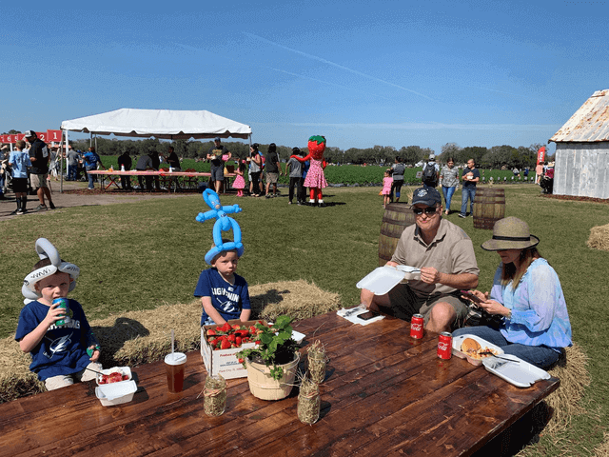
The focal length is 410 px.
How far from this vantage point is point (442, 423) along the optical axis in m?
2.18

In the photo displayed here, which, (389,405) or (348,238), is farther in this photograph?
(348,238)

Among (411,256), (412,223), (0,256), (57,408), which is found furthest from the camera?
(0,256)

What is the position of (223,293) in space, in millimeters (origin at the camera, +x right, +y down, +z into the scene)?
(-706, 565, 3562)

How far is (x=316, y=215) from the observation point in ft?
42.4

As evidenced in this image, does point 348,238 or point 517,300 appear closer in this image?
point 517,300

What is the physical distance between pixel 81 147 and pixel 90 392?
81746 millimetres

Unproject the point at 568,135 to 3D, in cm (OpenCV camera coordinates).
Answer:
(1421, -499, 2209)

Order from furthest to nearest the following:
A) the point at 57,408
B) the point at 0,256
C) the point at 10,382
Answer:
the point at 0,256
the point at 10,382
the point at 57,408

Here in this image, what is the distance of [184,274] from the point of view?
6723 mm

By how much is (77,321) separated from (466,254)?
3.32m

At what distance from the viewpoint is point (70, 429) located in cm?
202

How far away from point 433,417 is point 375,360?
26.7 inches

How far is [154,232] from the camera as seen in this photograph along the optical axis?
9695mm

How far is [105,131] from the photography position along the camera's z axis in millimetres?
18875

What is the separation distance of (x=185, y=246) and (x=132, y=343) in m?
5.37

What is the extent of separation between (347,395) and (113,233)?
843 centimetres

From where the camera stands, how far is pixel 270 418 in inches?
85.3

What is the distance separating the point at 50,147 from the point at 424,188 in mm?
25904

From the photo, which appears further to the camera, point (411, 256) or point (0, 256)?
point (0, 256)

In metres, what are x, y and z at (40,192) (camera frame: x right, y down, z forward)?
(-7.76, -1.05, 12.06)

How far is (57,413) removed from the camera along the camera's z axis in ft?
7.01

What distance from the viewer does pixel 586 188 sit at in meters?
21.4
